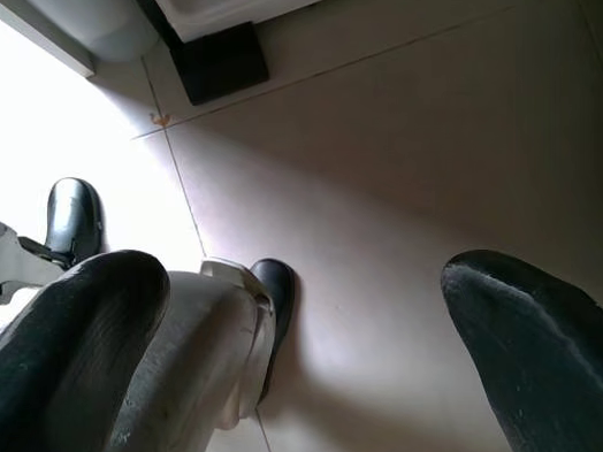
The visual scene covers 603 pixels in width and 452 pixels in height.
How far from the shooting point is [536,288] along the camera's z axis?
77mm

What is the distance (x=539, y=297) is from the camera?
7.5 cm

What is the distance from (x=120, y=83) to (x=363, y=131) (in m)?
0.35

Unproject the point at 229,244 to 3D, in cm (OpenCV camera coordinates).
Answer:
(-9.8, 2.5, 63.2)

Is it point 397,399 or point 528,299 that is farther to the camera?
point 397,399

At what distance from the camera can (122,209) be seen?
2.099ft

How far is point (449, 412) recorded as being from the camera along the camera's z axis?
0.62 metres

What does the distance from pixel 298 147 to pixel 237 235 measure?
0.14 meters

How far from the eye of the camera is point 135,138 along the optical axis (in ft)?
2.10

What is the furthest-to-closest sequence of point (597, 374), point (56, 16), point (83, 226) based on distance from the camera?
point (83, 226) → point (56, 16) → point (597, 374)

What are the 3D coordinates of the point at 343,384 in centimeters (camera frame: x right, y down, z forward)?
(5.6, 21.3, 62.6)

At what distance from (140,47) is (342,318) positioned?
45.3 centimetres

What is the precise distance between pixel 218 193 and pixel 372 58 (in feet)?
0.91

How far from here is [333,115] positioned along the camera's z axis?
0.62m

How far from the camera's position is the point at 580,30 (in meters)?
0.62

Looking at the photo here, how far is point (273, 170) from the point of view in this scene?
0.63 meters

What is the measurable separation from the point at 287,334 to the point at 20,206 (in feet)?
1.39

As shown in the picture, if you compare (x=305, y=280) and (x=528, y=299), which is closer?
(x=528, y=299)

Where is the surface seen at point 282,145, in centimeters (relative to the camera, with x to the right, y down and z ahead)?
(-2.6, -10.9, 62.7)

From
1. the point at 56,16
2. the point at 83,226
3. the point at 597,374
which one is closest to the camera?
the point at 597,374

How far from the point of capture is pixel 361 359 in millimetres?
625

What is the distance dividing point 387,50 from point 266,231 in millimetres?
292

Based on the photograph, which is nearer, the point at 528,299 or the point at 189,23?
the point at 528,299
